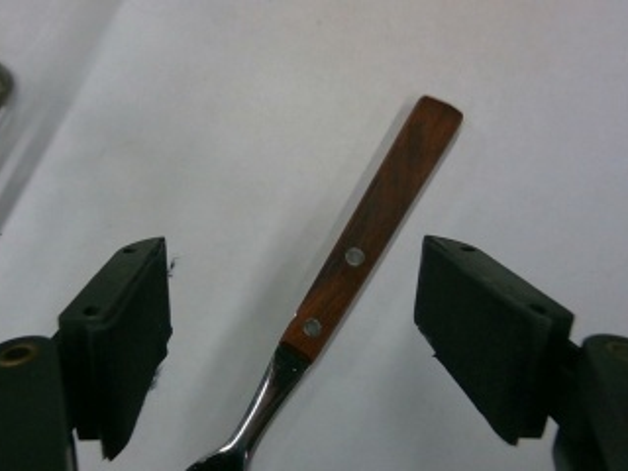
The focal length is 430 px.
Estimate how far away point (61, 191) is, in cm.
16.2
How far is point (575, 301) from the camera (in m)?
0.139
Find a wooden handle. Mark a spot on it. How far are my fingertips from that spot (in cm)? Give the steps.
Where the fingertips would meet: at (296, 264), depth: about 11.4 cm
Wooden handle: at (432, 122), depth: about 14.1 cm
Ahead = object depth - fingertip depth = 14.1 - 11.4 = 2.7 cm
Right of the fingertips: about 4.8 cm
Down from the fingertips: about -4.5 cm
Straight-line distance = sqrt(ahead^2 + right^2 + down^2) = sqrt(2.7^2 + 4.8^2 + (-4.5)^2) = 7.1 cm
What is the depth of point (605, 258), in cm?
13.9
